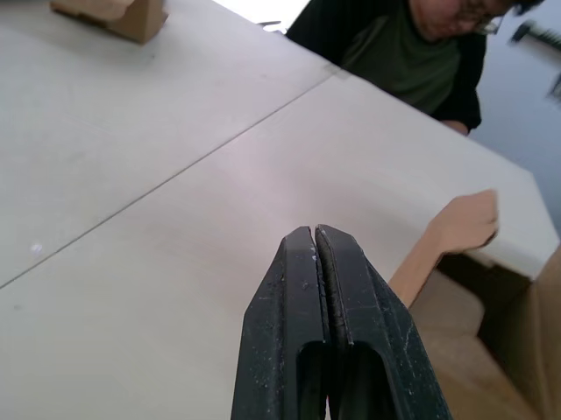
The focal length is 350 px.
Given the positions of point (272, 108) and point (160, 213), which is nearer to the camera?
point (160, 213)

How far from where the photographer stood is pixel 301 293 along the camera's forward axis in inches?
2.60

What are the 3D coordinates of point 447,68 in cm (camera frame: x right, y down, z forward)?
(43.4, -36.7, 88.9)

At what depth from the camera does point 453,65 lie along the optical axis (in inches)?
35.01

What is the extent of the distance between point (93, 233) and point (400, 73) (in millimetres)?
863

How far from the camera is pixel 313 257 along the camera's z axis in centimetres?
7.5

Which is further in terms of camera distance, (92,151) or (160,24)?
(160,24)

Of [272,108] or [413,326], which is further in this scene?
[272,108]

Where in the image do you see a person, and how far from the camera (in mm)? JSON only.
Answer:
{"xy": [413, 52], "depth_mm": 866}

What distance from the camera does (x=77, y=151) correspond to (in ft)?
0.89

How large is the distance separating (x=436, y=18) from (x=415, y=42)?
65mm

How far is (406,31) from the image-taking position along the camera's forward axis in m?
0.85

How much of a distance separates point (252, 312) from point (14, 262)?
7.70 inches

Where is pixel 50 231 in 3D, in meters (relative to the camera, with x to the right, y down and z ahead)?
(-0.147, 0.014, 0.217)

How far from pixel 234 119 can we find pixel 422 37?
2.292 feet

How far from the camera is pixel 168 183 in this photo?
28.4 cm

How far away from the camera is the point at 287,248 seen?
0.08m

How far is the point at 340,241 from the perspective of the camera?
8.0 centimetres
